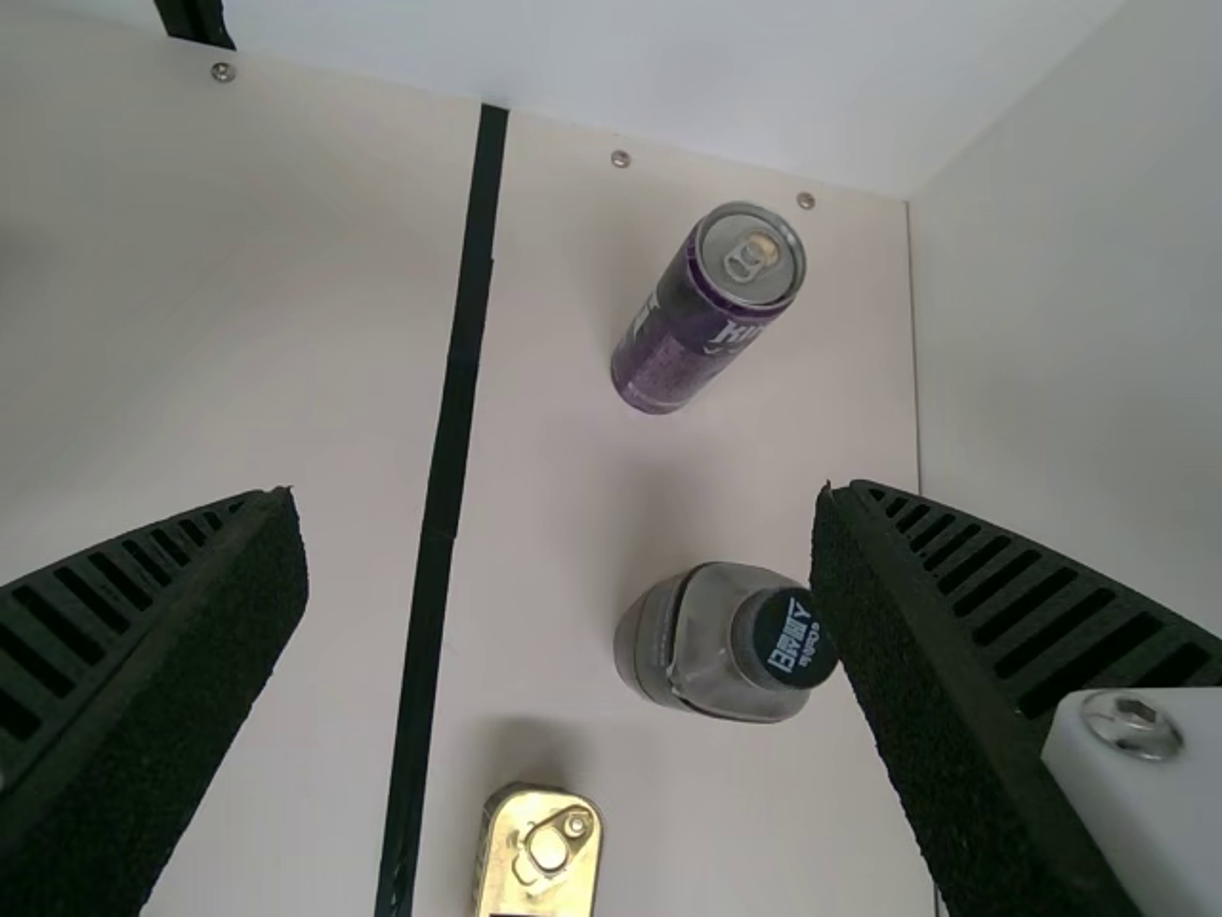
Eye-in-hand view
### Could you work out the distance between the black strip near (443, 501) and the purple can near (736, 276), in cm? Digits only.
20.7

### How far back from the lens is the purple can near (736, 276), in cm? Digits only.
33.6

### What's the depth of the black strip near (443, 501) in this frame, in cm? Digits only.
42.8

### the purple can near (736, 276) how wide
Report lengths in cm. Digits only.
5.3

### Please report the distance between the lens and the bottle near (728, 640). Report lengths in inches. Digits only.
11.8

